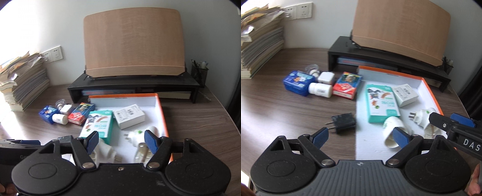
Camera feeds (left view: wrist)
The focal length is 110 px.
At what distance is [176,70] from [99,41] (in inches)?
12.13

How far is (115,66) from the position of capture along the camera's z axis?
0.405 metres

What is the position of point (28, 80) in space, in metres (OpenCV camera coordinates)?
(-0.535, -0.145, 0.474)

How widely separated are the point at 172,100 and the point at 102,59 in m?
0.305

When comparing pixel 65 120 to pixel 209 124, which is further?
pixel 65 120

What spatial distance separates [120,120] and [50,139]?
0.757ft

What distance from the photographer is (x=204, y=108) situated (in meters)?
0.325

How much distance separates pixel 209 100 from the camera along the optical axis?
0.356 m

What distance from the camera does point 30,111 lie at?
440 millimetres

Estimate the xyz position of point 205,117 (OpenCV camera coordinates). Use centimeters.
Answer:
(27.8, 3.9, 29.1)

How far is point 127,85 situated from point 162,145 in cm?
30.2

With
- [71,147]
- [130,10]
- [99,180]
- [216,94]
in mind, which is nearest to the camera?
[99,180]

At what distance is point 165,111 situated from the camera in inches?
13.58

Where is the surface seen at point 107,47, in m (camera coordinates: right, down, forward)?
(-0.051, -0.221, 0.382)

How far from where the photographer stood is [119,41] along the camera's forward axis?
366 mm

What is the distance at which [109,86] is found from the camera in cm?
37.7

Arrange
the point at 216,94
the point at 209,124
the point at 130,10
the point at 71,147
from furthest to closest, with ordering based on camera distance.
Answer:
the point at 216,94 → the point at 130,10 → the point at 209,124 → the point at 71,147

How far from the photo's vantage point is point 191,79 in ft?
1.155

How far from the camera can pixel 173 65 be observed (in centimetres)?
36.2

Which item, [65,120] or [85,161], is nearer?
[85,161]

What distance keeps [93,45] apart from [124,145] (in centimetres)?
37.3

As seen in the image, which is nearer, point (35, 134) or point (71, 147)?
point (71, 147)

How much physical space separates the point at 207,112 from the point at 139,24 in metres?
0.399
